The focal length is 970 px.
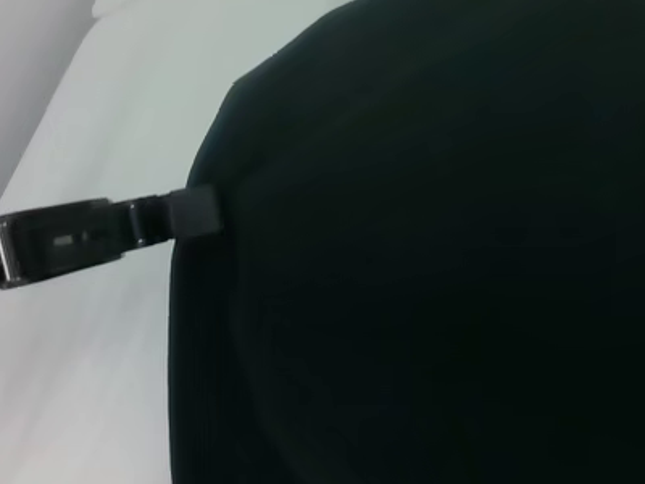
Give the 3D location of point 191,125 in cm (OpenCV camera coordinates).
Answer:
(-7.7, -6.8, 57.5)

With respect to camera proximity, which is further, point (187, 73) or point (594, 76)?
point (187, 73)

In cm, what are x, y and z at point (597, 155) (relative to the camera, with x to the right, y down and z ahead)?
(8.4, -2.6, 29.4)

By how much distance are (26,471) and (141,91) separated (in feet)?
0.883

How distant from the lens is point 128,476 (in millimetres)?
439

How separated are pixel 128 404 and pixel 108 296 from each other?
0.309 feet

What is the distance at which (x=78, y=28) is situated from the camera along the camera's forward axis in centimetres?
93.1

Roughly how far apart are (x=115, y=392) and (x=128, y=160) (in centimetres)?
19.2

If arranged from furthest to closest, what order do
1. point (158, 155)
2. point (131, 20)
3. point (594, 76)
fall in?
point (131, 20), point (158, 155), point (594, 76)

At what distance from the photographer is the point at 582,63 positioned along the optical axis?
0.312 m

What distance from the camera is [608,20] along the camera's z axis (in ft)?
1.022

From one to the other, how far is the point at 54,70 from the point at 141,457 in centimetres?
56.9

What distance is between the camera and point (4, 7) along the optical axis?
2.926 ft

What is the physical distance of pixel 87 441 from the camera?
1.592 feet

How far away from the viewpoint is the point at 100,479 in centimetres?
45.7

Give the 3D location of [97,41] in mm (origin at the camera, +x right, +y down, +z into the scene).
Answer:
(-185, -166, 817)

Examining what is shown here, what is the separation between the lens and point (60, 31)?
3.024 ft

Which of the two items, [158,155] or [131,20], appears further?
[131,20]

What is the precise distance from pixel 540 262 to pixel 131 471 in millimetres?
227

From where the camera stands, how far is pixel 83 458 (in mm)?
479

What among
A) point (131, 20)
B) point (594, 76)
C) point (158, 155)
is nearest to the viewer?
point (594, 76)

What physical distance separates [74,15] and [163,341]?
0.548 meters
